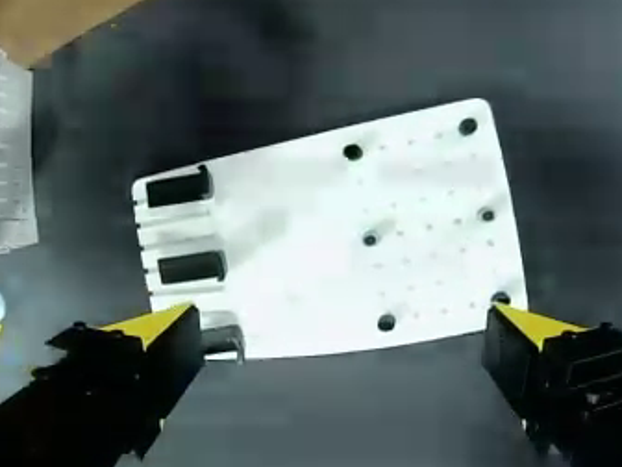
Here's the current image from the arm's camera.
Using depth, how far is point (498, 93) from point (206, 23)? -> 0.253m
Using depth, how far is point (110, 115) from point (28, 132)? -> 0.156m
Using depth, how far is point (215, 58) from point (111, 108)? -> 0.125m
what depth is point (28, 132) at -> 0.379m
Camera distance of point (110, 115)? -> 0.340m
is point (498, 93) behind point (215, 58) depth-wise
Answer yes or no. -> no
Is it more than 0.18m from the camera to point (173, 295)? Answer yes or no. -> yes
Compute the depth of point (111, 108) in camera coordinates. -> 0.338m
